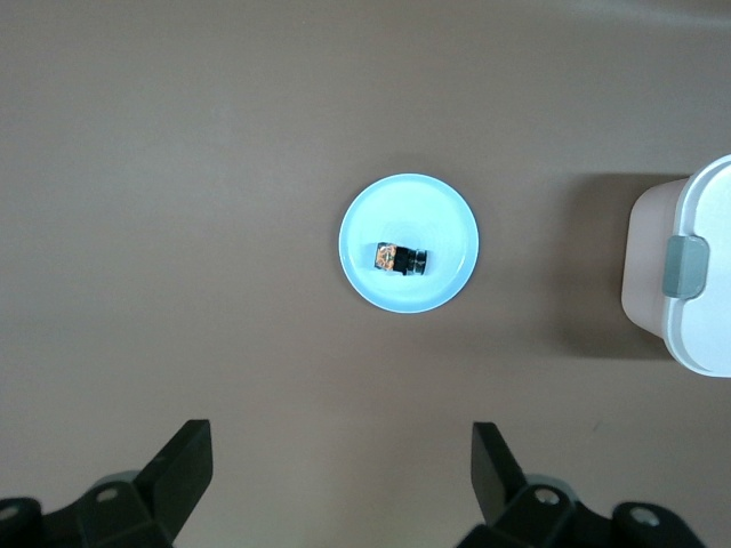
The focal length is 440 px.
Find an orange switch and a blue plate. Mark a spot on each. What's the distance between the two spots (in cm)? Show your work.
Orange switch: pixel (401, 258), depth ~ 57.8 cm
Blue plate: pixel (444, 218), depth ~ 59.8 cm
Difference across the image ~ 8.1 cm
Depth difference = 59.8 - 57.8 = 2.0 cm
Distance = sqrt(difference across the image**2 + depth difference**2) = sqrt(8.1**2 + 2.0**2) = 8.3 cm
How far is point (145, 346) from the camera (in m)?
0.63
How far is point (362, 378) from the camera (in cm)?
63.4
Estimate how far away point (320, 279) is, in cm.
61.6
